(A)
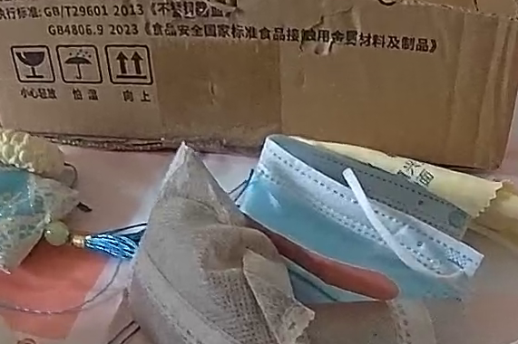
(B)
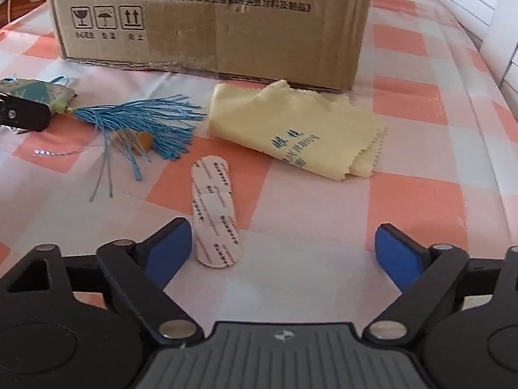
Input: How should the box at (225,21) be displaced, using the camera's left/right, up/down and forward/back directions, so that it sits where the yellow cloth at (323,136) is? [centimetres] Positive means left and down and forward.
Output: (-6.3, 7.7, -1.4)
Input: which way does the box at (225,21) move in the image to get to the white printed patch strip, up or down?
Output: down
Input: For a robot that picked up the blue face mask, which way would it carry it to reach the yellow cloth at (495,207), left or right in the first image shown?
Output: right
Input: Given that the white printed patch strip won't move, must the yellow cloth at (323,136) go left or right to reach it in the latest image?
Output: left
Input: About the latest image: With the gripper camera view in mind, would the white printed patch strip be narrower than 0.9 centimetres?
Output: No.
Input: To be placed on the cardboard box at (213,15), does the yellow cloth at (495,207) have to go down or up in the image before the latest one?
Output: up
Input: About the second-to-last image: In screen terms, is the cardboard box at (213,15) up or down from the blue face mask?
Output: up
